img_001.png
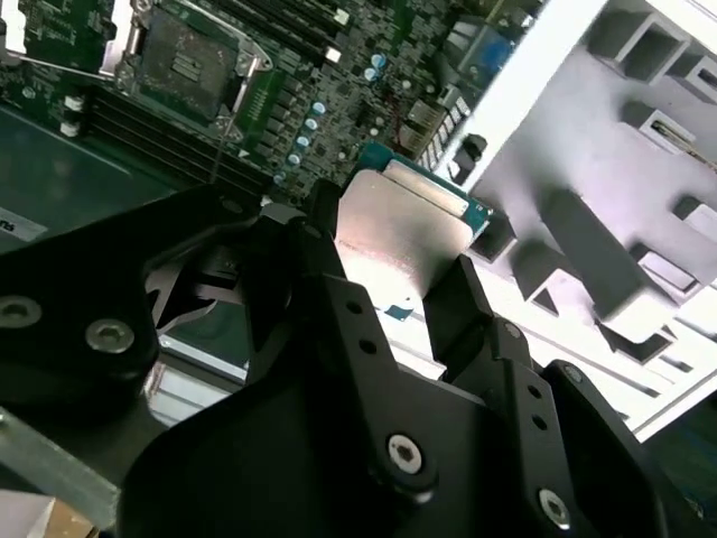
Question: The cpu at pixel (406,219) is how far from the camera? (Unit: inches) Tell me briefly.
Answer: 5.5 inches.

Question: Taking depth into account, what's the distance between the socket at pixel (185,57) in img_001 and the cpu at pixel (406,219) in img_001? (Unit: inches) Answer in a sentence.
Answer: I get 9.5 inches.

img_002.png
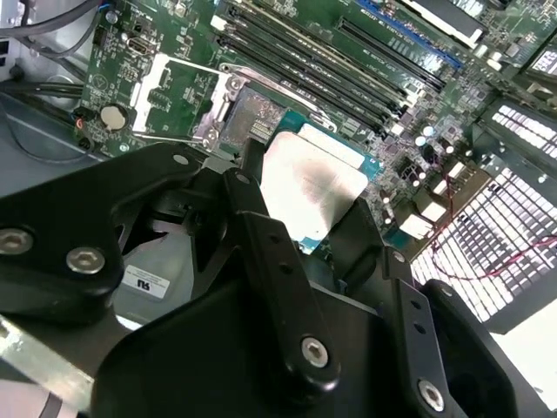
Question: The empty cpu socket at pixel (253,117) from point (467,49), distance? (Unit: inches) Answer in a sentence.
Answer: That's roughly 6.1 inches.

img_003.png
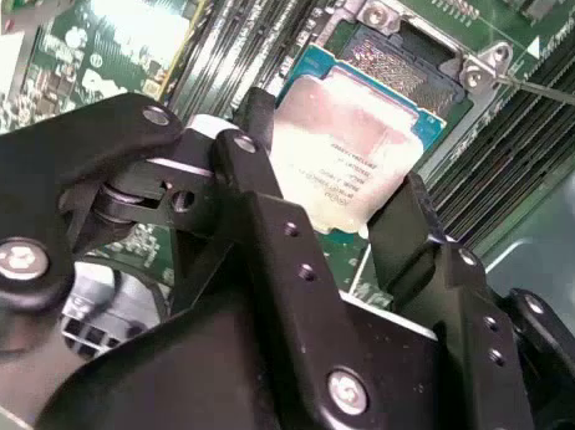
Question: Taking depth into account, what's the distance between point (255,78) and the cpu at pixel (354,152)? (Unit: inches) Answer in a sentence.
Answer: They're about 3.2 inches apart.

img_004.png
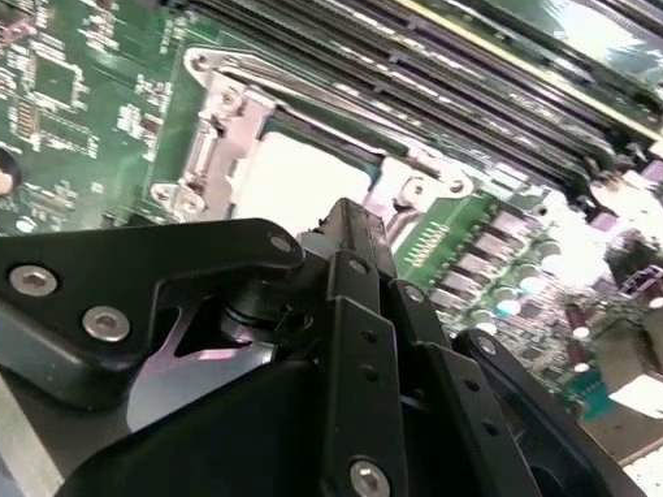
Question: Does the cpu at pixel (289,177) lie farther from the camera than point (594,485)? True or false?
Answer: true

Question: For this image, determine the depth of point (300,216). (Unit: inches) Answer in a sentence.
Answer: I'd say 7.5 inches.

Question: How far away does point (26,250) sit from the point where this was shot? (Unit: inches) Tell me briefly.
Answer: Somewhere near 3.0 inches.

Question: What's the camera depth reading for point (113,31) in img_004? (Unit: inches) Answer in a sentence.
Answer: The camera is 6.5 inches from point (113,31) in img_004.

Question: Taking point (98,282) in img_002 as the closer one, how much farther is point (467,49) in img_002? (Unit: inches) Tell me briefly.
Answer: Something like 5.1 inches.

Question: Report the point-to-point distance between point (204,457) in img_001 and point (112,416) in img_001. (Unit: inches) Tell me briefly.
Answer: ~0.6 inches

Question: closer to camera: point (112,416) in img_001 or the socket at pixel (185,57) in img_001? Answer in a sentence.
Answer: Point (112,416) in img_001 is in front.

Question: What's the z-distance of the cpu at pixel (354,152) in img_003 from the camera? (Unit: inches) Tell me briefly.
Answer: Depth: 5.6 inches.

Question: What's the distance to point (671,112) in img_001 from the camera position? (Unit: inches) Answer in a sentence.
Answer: Its depth is about 12.0 inches.

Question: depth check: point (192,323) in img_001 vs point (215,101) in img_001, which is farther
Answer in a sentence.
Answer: I think point (215,101) in img_001.

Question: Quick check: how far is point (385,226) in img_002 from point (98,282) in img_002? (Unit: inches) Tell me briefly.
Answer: Close to 11.8 inches.

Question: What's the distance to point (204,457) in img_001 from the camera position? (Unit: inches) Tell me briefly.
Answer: Roughly 2.2 inches from the viewpoint.

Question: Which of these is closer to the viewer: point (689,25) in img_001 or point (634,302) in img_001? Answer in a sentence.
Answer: I'd say point (634,302) in img_001.

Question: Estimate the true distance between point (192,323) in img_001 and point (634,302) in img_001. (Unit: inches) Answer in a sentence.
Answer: That's roughly 9.1 inches.

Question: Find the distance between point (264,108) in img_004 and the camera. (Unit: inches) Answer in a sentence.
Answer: The depth is 6.7 inches.

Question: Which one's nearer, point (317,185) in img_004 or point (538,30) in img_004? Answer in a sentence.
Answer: Point (538,30) in img_004 is nearer.

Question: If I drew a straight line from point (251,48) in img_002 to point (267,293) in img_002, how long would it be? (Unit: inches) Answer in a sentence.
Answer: The distance is about 8.9 inches.

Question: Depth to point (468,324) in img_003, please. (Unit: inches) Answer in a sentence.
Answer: The camera is 3.5 inches from point (468,324) in img_003.

